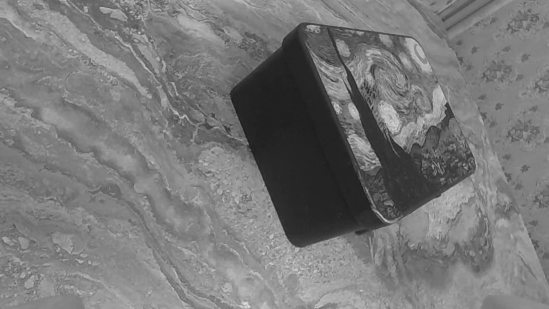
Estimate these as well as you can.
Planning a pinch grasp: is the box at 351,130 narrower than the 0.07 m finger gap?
No

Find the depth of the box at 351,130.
0.224 m

